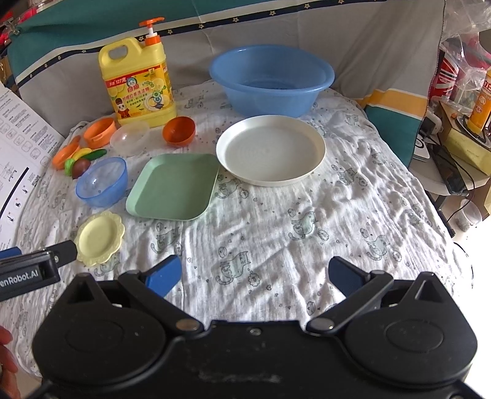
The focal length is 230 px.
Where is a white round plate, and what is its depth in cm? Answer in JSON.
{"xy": [270, 150], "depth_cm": 40.1}
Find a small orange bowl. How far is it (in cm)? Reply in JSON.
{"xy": [179, 130], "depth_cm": 43.0}
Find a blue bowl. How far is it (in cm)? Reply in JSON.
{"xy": [102, 181], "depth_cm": 37.7}
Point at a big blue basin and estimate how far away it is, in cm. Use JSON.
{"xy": [272, 80], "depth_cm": 56.3}
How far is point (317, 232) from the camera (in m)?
0.291
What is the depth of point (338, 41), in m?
0.469
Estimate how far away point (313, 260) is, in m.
0.267
